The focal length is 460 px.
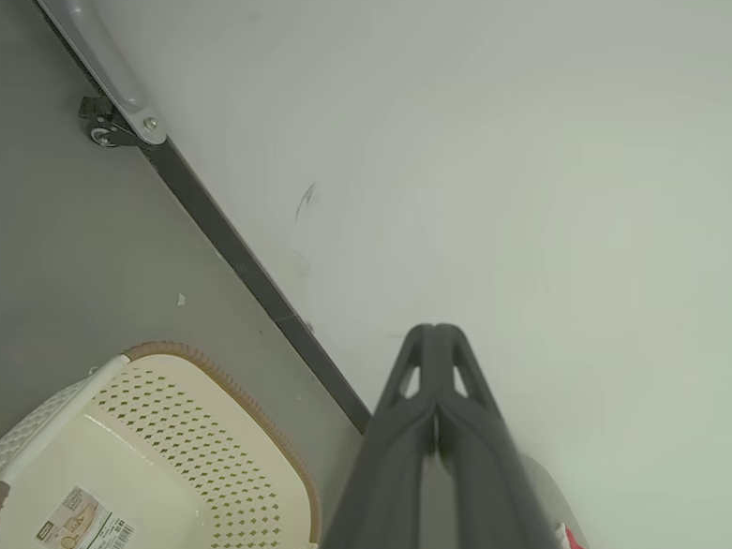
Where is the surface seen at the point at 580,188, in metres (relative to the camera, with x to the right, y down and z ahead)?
(0.263, -0.106, 0.534)

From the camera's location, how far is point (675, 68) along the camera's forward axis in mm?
436

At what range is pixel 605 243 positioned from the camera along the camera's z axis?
22.10 inches

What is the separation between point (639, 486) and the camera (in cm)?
78.3

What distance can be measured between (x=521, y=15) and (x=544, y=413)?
60.6 cm

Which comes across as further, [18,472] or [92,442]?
[92,442]

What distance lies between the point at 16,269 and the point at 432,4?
0.495 m

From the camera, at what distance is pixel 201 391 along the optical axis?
18.86 inches

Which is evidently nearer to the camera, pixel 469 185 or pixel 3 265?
pixel 3 265

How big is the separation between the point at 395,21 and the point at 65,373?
49.7 centimetres

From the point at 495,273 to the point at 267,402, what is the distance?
393 millimetres

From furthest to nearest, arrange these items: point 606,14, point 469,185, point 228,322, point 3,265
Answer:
point 228,322 → point 469,185 → point 3,265 → point 606,14

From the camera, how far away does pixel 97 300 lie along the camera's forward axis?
556mm

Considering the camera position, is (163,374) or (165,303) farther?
(165,303)

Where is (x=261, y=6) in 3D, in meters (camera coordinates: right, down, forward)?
(-0.114, -0.297, 0.526)

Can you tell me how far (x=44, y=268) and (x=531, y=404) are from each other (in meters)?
0.686

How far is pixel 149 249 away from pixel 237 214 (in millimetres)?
123

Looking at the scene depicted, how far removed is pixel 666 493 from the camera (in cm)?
77.6

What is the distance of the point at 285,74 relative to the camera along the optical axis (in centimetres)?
56.1

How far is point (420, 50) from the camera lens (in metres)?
0.505

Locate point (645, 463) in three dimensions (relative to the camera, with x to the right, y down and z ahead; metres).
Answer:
(0.495, 0.340, 0.747)

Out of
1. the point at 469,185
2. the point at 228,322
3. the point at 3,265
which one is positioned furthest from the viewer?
the point at 228,322

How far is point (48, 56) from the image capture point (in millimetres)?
588
